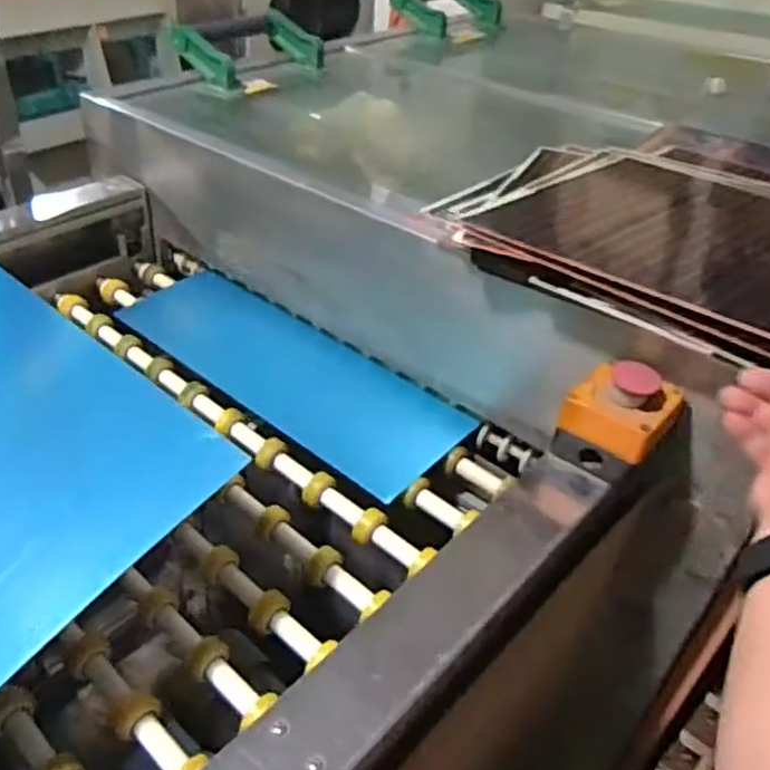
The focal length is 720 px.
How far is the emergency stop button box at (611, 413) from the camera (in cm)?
59.8
